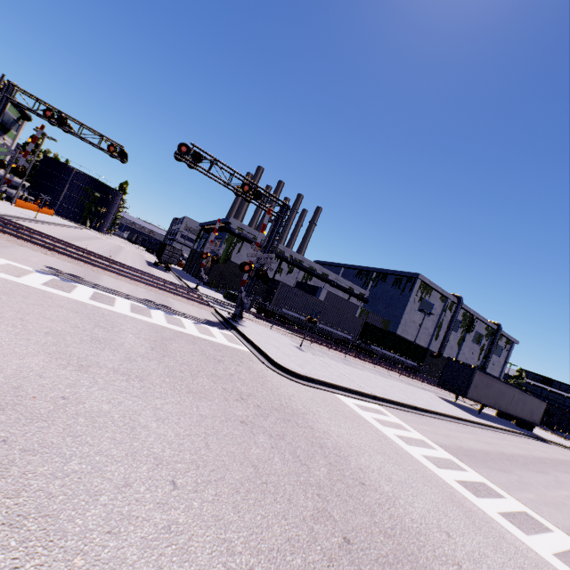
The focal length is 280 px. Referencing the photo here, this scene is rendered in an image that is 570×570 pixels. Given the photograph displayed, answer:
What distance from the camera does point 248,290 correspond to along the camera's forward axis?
65.4 feet

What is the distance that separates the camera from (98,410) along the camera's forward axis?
14.4 feet

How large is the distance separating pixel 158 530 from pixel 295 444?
3.50 metres

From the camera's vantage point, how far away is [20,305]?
7066mm

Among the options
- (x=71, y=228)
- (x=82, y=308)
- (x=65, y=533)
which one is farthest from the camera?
(x=71, y=228)

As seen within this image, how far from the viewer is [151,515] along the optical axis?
3066 mm

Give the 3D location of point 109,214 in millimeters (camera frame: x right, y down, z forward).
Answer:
(-47909, -19285, 77625)

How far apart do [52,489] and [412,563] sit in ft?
15.4

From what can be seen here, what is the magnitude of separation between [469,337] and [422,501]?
2546 inches

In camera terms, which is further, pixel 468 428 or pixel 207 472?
pixel 468 428

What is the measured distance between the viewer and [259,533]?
11.2 feet

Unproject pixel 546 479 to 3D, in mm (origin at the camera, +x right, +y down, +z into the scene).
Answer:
(11565, 8610, 12609)

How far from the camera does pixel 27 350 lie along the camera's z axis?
205 inches

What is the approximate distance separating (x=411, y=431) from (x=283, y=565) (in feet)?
31.7

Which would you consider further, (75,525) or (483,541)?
(483,541)

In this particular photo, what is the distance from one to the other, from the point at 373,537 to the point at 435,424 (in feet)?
40.5

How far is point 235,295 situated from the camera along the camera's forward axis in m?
32.1

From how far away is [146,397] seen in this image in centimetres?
534

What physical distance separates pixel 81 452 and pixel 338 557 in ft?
11.3

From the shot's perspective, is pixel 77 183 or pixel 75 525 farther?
pixel 77 183

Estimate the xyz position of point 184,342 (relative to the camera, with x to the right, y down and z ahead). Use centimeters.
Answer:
(-349, 200, 992)

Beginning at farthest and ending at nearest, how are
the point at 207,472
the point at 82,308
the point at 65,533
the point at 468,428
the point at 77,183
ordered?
the point at 77,183 → the point at 468,428 → the point at 82,308 → the point at 207,472 → the point at 65,533

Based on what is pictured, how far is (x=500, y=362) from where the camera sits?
67.2m
